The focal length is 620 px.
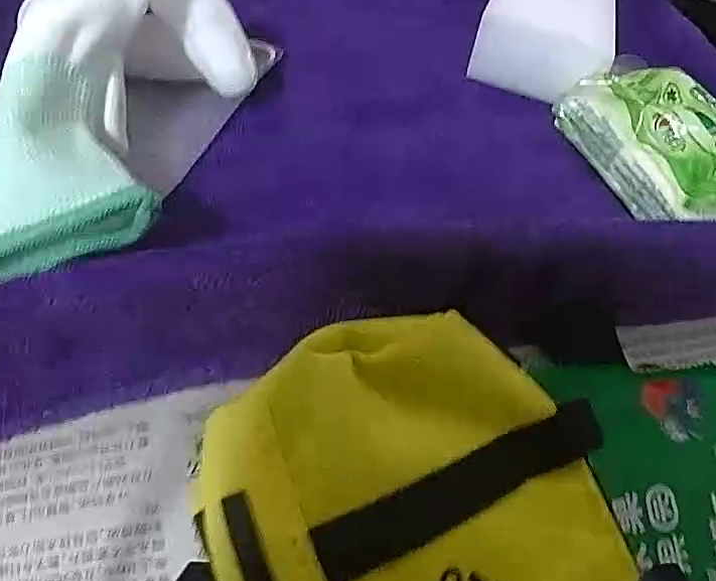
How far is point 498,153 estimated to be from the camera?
0.20 metres

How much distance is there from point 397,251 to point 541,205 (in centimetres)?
7.9

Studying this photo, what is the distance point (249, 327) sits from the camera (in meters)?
0.13

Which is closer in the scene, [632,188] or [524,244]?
[524,244]

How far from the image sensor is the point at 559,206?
188 millimetres

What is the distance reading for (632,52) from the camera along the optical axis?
25.6 centimetres

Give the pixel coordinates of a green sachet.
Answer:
(686, 475)

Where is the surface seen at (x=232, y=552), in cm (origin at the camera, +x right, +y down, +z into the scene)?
(-2.1, 4.1, 9.2)

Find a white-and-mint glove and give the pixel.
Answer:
[41,133]

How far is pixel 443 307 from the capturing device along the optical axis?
0.14 meters

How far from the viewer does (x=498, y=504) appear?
0.334 ft

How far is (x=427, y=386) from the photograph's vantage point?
0.11 meters

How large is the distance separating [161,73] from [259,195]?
0.07m

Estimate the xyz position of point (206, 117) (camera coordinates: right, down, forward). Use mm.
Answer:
(-50, -58, 195)

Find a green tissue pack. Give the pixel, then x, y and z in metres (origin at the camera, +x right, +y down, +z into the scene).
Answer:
(676,143), at (0.099, -0.051, 0.177)

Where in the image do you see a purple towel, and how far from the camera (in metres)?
[343,234], 0.127 metres

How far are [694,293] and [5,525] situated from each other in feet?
0.62

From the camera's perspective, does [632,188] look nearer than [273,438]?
No

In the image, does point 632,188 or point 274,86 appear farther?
point 274,86

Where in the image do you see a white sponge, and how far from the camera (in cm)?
(545, 32), 20.3 cm

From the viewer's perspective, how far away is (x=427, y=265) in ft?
0.43

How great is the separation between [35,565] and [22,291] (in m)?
0.06
